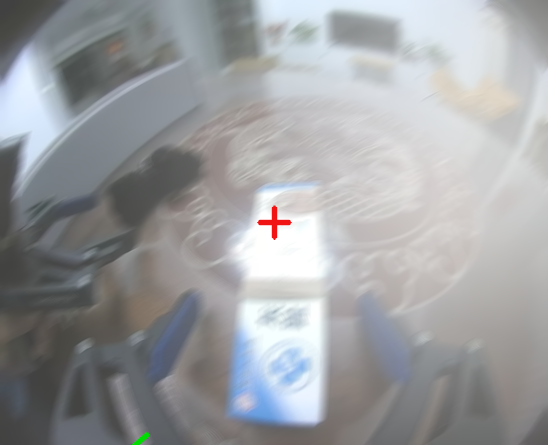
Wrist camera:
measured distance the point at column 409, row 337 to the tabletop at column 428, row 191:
19.3cm
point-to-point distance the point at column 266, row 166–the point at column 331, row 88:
32.8cm
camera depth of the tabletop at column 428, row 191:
19.4cm
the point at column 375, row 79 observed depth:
189.1cm
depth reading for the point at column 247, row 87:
43.4cm
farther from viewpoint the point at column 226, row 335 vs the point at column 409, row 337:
The point at column 226, row 335
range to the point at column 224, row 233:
18.6cm
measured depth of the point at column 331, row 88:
38.7cm
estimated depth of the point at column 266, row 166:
23.3cm
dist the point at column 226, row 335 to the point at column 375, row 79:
294.6cm
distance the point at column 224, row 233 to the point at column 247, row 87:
44.5cm
